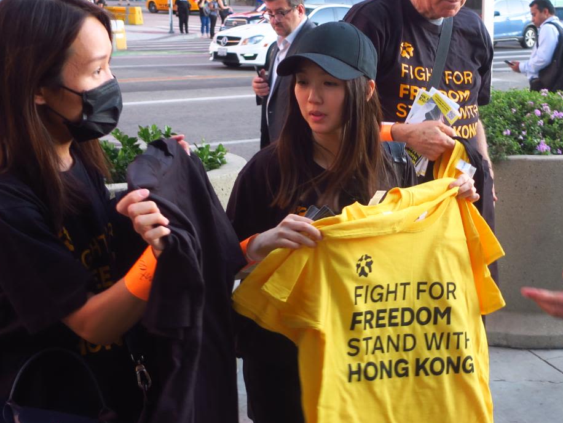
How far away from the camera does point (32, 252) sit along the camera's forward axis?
1.98 m

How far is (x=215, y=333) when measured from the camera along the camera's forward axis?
7.39ft

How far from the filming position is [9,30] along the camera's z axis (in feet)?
6.82

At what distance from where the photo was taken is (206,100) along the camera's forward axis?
54.4ft

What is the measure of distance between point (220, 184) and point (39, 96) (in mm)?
3305

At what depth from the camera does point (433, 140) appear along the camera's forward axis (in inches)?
114

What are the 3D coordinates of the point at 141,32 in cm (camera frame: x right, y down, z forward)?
(-593, -769, 4091)

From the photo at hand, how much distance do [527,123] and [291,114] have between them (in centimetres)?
321

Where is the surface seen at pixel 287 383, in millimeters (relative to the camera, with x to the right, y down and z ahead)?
(19, 489, 2609)

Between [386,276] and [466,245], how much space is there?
1.07ft

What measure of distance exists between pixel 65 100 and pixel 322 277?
73cm

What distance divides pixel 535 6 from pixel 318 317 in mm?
11092

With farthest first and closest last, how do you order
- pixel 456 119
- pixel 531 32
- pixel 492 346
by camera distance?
pixel 531 32, pixel 492 346, pixel 456 119

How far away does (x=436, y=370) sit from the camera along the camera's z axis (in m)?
2.44

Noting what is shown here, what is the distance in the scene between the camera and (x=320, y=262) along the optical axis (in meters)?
2.32

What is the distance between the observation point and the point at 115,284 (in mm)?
2085

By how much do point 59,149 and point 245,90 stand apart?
16.4m

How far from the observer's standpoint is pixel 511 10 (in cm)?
3251

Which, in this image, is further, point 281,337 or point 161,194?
point 281,337

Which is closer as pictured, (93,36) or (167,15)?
(93,36)

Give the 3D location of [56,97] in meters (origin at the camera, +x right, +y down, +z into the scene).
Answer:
(-0.50, -0.25, 2.15)

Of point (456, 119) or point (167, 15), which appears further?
point (167, 15)

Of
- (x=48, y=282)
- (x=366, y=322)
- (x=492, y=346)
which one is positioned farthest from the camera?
(x=492, y=346)
